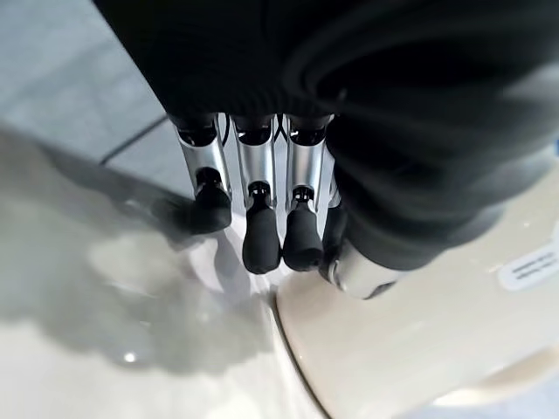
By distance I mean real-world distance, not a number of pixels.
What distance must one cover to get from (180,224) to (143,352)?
2.33 inches

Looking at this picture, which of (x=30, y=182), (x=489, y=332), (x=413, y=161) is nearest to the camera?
(x=413, y=161)

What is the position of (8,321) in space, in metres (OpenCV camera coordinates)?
(-0.062, 0.021, 0.060)

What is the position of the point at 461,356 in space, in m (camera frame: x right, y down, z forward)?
(0.077, 0.057, 0.120)

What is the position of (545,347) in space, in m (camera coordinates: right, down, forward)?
(0.112, 0.053, 0.117)

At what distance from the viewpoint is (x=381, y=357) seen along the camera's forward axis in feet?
0.418

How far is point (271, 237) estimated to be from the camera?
137mm

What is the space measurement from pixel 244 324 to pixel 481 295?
0.103 m

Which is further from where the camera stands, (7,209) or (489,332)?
(489,332)

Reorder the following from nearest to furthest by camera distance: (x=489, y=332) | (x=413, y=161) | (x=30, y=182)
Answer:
(x=413, y=161) < (x=30, y=182) < (x=489, y=332)

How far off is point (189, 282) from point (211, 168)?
0.189 ft

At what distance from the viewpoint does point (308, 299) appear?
0.460 ft

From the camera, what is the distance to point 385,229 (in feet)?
0.236

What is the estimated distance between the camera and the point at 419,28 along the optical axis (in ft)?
0.132

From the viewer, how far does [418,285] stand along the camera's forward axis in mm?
122

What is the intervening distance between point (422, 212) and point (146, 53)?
7.4 centimetres

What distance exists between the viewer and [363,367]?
12.9 centimetres

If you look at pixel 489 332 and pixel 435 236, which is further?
pixel 489 332

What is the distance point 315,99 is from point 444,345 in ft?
0.387

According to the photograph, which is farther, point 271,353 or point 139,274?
point 271,353

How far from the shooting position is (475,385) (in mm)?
141

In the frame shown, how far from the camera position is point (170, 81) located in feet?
0.239

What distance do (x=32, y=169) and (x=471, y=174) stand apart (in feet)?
0.382
